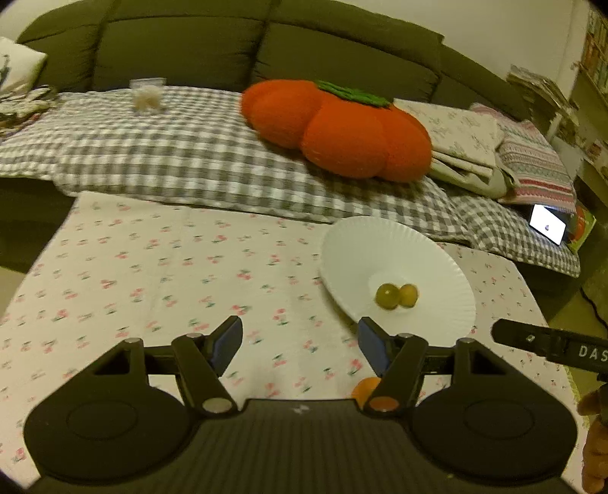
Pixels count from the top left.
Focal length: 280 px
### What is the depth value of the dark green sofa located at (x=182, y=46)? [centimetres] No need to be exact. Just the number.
64

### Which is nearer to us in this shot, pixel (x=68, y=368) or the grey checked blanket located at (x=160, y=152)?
pixel (x=68, y=368)

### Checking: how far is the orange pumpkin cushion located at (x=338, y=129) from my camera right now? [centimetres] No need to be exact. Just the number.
37

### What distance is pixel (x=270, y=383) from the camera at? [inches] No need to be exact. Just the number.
9

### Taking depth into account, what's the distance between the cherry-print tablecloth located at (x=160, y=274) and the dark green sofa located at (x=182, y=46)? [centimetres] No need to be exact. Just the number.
77

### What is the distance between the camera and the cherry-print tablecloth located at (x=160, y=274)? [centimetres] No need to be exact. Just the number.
28

